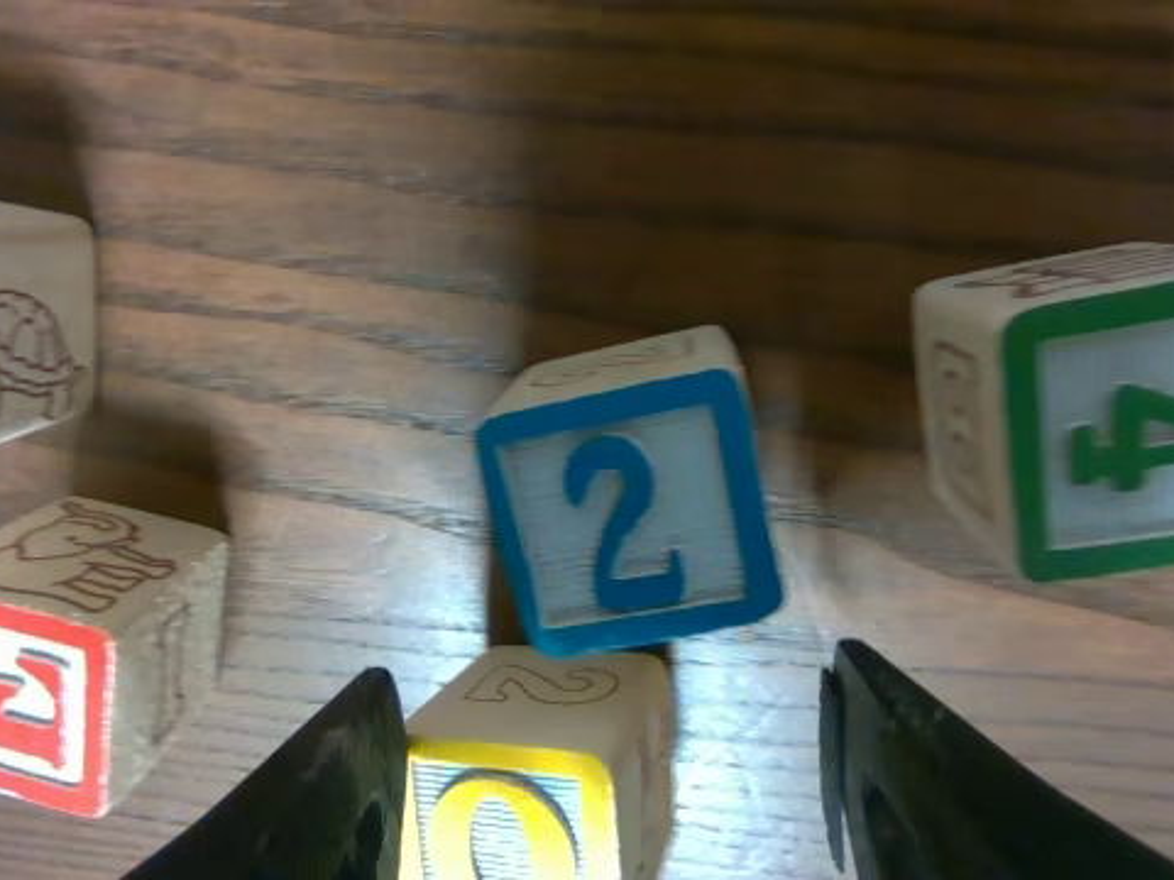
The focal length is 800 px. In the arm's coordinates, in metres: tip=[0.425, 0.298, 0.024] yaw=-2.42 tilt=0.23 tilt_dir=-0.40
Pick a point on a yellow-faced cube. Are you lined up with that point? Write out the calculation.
Yellow-faced cube: at (539, 771)
Spot straight below the gripper: (594, 718)
Error right in the picture ≈ -0.007 m
Error up in the picture ≈ -0.006 m
Picture right, in the arm's axes = (cos(yaw), sin(yaw)) = (cos(-2.42), sin(-2.42)) = (-0.751, -0.661)
Picture up, in the arm's axes = (-sin(yaw), cos(yaw)) = (0.661, -0.751)
Move = error right × picture right + error up × picture up = -0.007 × (-0.751, -0.661) + (-0.006) × (0.661, -0.751) = (0.001, 0.009) m
New position = tip + move = (0.425, 0.298) + (0.001, 0.009) = (0.426, 0.307) m
Distance to move = √(0.001² + 0.009²) = 0.009 m
Lined up (within 0.02 m)? 0.009 < 0.02, so yes
